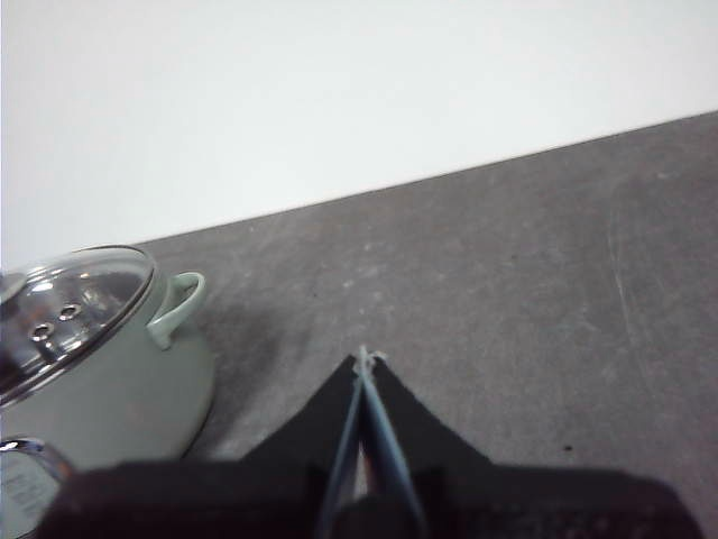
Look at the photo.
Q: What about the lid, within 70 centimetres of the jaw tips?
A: Yes
